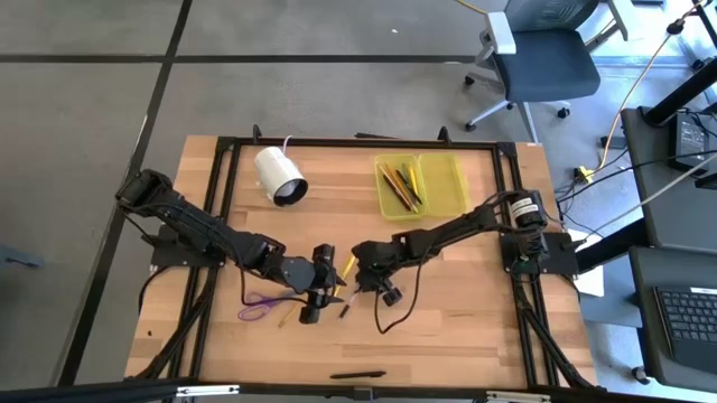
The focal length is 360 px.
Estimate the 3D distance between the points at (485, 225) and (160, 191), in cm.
65.8
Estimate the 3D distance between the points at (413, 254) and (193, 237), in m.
0.54
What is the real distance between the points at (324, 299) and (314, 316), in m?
0.05
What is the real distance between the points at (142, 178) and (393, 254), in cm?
55.3
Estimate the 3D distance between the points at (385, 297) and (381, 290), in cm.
3.1
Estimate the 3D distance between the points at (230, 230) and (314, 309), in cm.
24.4
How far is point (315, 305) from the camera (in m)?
0.77
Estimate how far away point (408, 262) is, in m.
0.83
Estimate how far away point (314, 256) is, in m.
0.85
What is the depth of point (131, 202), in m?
0.68
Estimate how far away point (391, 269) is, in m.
0.90
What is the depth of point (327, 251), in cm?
83.4
